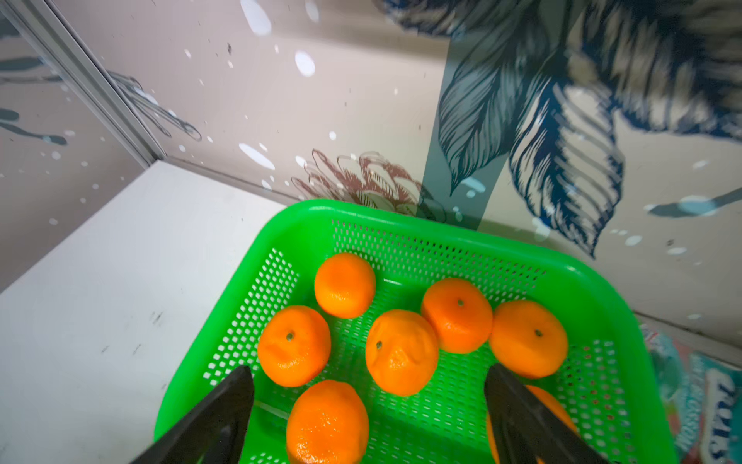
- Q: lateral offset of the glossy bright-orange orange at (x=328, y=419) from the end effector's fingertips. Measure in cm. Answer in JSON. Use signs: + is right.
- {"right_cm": -3.6}
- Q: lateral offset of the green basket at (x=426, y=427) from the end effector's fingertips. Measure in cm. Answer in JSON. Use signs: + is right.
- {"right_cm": 5.8}
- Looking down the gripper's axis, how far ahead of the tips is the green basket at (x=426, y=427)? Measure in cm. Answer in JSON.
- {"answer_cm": 9.2}
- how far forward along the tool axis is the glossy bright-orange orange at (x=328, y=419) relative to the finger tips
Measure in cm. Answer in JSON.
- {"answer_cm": 7.0}
